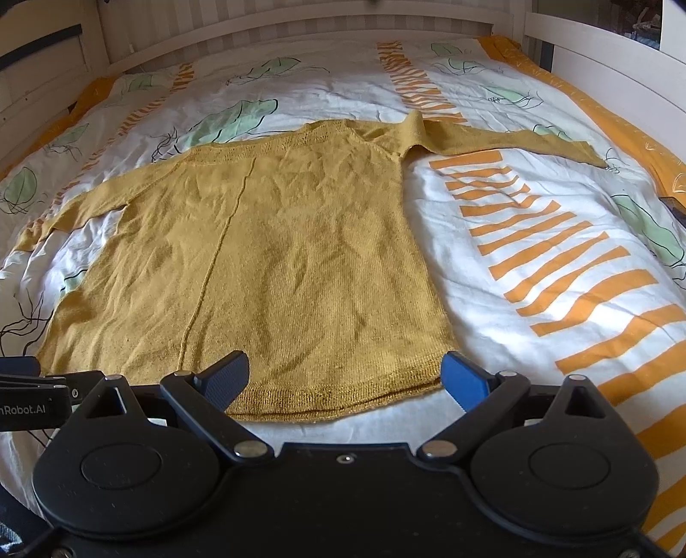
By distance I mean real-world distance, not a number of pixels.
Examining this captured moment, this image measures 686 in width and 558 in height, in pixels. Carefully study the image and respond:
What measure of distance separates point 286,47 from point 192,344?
1.260 meters

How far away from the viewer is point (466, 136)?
432mm

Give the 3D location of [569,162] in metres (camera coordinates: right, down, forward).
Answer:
(0.306, -0.163, 0.340)

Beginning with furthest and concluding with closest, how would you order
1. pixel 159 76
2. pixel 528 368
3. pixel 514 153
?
pixel 159 76, pixel 514 153, pixel 528 368

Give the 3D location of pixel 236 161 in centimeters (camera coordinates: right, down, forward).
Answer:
(-16.8, -18.0, 44.2)

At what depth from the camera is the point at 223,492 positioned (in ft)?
0.144

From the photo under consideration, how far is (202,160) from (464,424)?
0.540 metres

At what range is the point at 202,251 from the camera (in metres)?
0.299

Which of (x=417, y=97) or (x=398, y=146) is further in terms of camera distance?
(x=417, y=97)

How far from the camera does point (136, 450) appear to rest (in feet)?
0.158

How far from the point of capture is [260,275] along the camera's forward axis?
0.868ft

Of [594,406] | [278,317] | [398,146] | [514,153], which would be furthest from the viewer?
[398,146]

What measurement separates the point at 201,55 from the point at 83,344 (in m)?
1.401

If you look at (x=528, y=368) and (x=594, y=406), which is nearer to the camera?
(x=594, y=406)

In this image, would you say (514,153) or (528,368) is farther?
(514,153)

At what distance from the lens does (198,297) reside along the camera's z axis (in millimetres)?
258

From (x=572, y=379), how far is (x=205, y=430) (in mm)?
103

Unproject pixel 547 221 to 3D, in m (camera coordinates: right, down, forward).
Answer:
(0.184, -0.055, 0.249)

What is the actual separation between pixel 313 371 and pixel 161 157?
0.573 meters

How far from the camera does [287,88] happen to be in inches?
28.23

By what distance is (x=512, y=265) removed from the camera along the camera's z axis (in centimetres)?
23.1

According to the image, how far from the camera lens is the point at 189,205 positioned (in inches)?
14.86

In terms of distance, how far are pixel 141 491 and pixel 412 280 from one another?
0.227 metres
